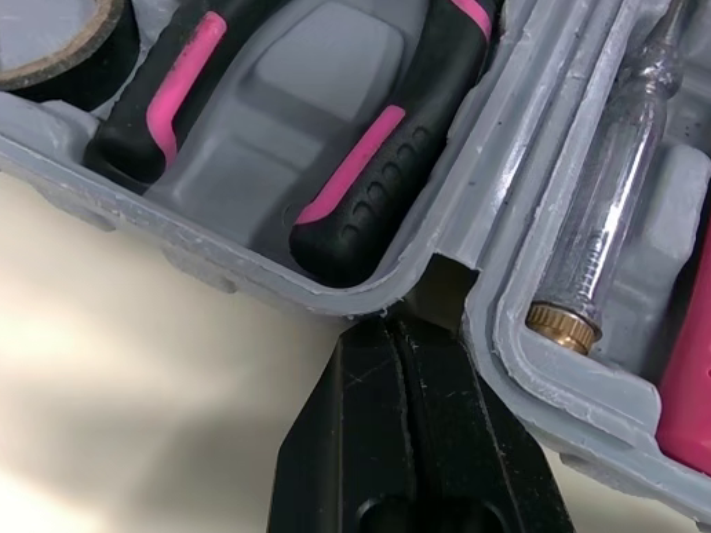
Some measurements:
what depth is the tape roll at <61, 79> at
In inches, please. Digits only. 3.6
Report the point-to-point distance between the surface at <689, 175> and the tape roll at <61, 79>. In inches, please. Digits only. 4.5
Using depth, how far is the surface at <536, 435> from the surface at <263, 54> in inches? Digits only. 3.5
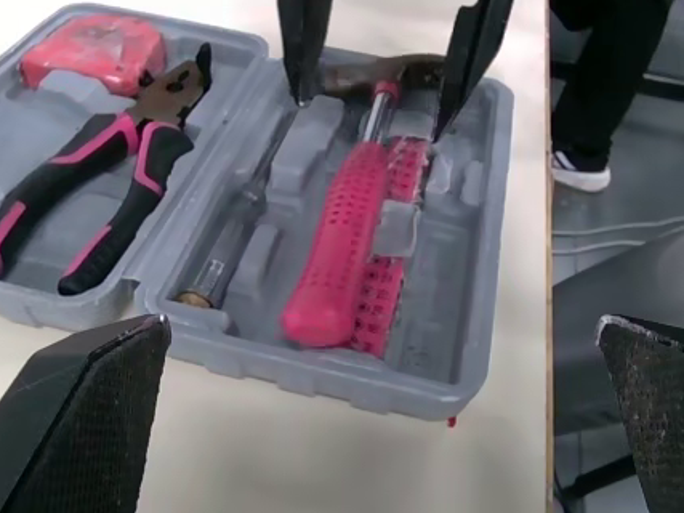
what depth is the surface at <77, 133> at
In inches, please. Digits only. 10.8
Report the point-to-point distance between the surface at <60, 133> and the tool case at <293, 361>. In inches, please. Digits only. 6.5
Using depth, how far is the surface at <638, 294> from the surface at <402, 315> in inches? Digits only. 9.2
